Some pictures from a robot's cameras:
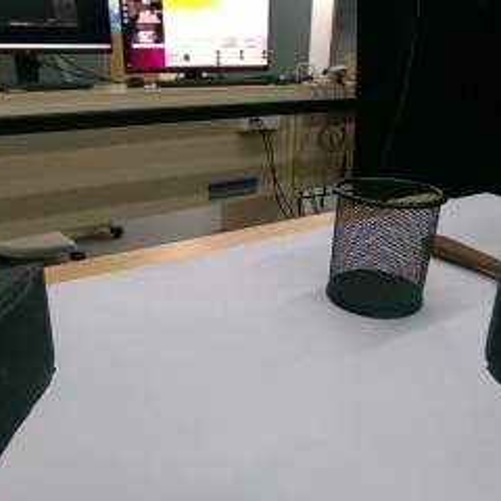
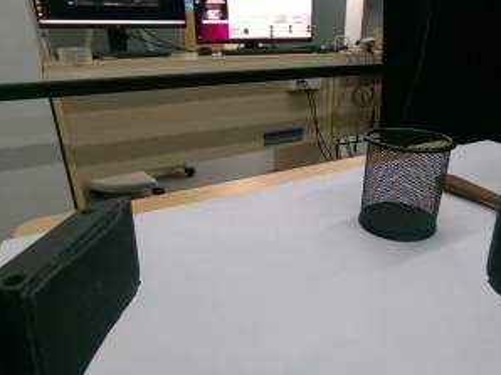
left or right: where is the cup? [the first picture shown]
Right.
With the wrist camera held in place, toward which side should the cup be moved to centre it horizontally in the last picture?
Left.
